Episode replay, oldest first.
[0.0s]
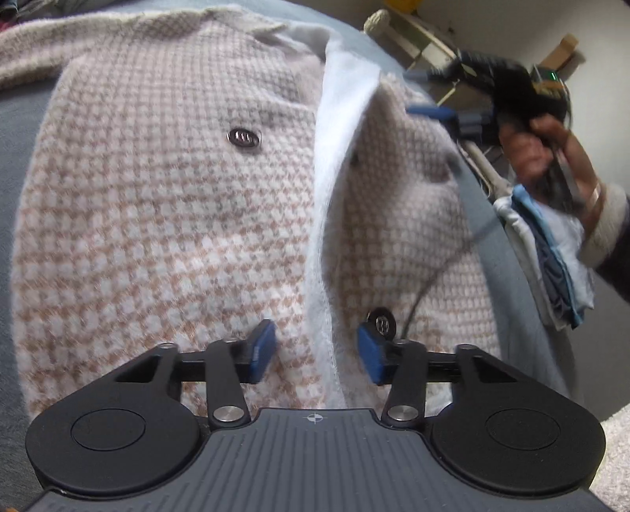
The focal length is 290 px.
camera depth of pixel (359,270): 21.8 cm
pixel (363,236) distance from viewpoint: 23.9 cm
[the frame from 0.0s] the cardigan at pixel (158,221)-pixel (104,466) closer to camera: pixel (104,466)
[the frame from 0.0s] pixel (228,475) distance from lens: 4.2 cm
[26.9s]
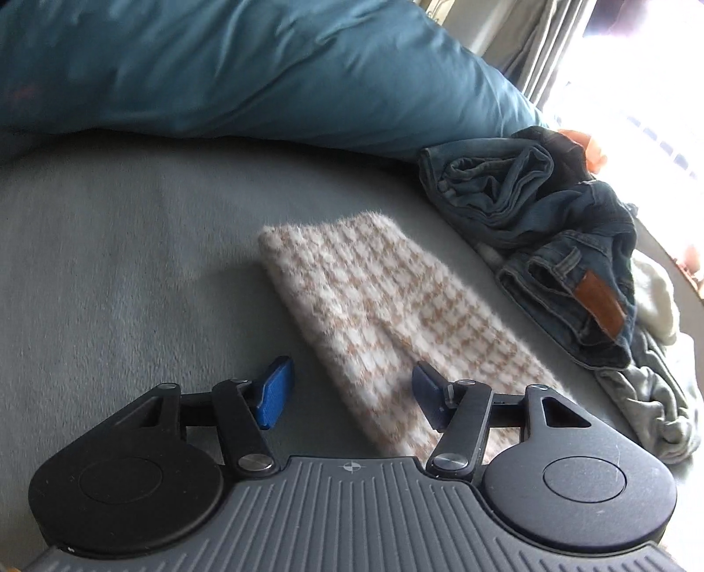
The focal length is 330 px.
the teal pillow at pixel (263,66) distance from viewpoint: 20.5 cm
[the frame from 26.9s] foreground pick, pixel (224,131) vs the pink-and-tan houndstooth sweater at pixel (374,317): the pink-and-tan houndstooth sweater at pixel (374,317)
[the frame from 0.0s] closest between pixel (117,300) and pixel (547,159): pixel (117,300)
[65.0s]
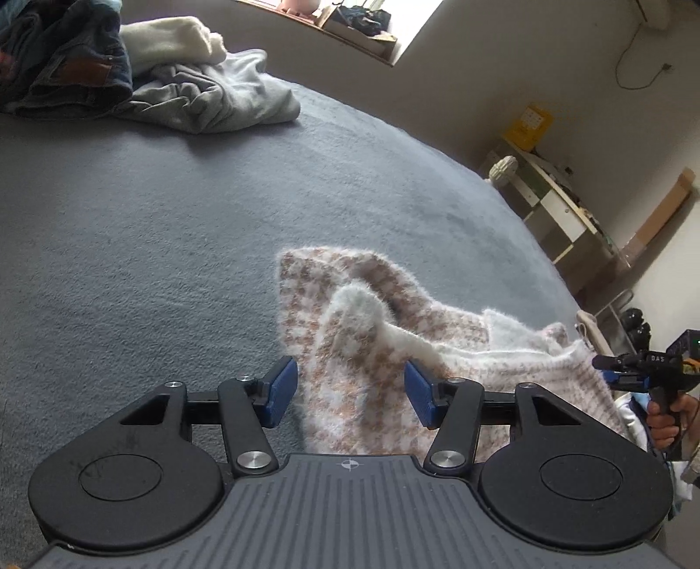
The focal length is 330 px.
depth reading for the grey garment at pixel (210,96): 31.0 cm
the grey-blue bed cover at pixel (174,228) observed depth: 23.2 cm
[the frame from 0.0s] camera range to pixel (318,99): 31.7 cm
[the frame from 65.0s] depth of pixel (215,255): 23.8 cm
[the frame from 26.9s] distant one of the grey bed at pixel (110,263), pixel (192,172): pixel (192,172)
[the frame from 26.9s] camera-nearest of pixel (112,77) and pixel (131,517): pixel (131,517)
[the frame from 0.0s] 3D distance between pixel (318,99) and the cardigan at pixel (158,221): 25.1 cm
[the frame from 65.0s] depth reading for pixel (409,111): 144.4 cm
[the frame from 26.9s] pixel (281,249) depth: 16.5 cm
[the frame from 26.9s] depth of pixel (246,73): 20.4 cm
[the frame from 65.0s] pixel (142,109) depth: 28.8 cm
